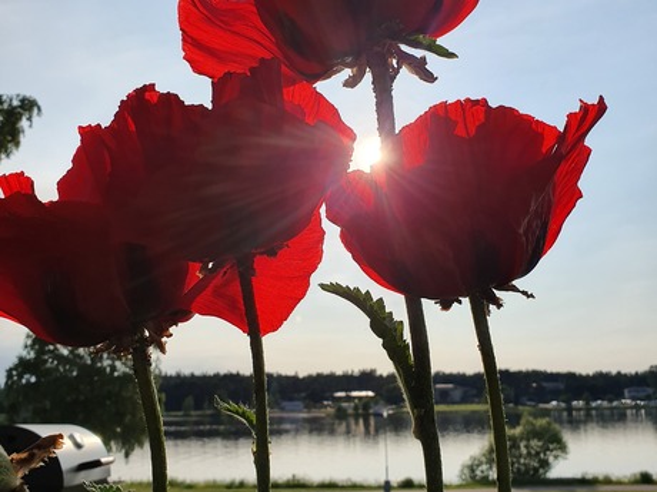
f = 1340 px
Would you mind estimating how wide the green flower stem at (424, 395) is (inches)? Answer: 0.4
Estimate the camera's range to the serrated green leaf at (380, 328). Answer in inches. Answer: 23.0
how far away is the red poppy flower at (213, 167) from the camera in this shot
Answer in inches. Answer: 22.1
